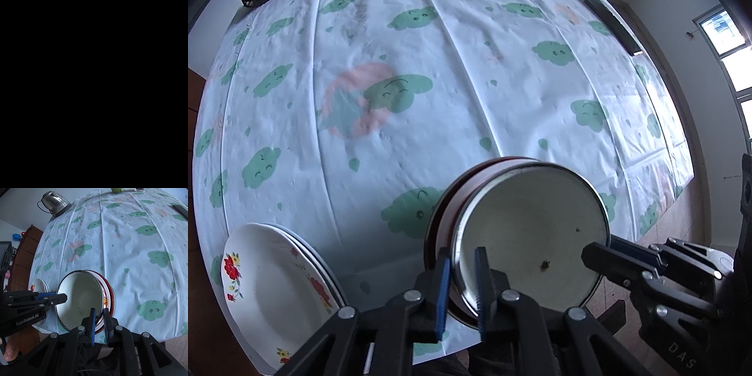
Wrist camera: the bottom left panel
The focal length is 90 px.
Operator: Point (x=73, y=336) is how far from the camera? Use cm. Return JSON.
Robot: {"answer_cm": 6.5}
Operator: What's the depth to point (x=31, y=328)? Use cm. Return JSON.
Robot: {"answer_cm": 137.5}
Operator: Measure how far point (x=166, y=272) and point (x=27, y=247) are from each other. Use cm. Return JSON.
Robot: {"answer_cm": 239.8}
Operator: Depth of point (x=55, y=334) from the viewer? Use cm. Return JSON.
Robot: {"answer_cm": 6.5}
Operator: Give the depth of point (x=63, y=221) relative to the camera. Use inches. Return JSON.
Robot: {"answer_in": 16.8}
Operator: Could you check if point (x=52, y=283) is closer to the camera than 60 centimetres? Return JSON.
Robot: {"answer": true}
